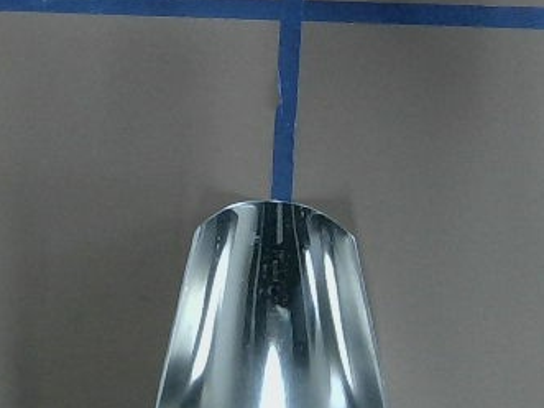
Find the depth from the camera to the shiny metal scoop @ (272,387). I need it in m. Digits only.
0.333
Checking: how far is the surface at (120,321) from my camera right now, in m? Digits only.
0.361
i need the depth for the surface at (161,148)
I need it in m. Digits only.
0.357
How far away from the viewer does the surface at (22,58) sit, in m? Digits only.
0.354
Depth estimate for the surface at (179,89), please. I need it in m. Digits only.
0.356
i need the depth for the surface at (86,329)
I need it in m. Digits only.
0.361
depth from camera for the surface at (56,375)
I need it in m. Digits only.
0.362
